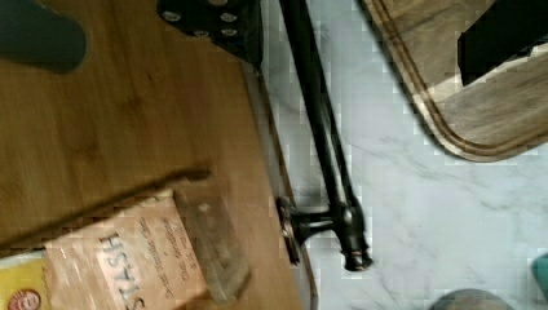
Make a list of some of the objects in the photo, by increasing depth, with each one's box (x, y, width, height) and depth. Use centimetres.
teal object: [0, 0, 87, 74], 23.7 cm
yellow packet: [0, 258, 50, 52], 24.9 cm
wooden cutting board: [0, 0, 300, 310], 28.7 cm
wooden cutting board: [363, 0, 185, 161], 36.7 cm

